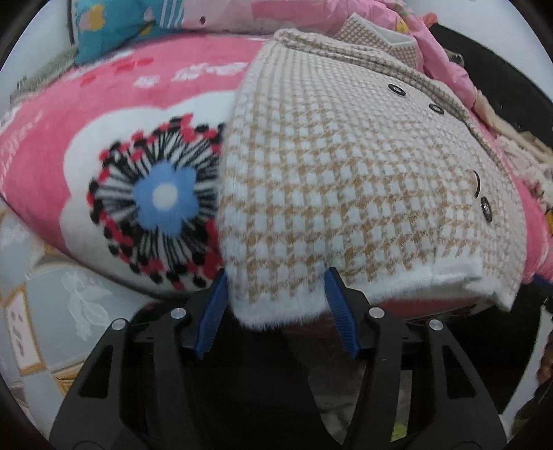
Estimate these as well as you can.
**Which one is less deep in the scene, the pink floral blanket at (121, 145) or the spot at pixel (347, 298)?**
the spot at pixel (347, 298)

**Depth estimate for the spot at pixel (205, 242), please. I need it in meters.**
0.11 meters

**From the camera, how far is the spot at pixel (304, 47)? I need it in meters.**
0.25 meters

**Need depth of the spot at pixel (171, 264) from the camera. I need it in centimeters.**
12 centimeters

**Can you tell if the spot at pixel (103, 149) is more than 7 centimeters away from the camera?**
yes

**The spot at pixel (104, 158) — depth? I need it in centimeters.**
10 centimeters

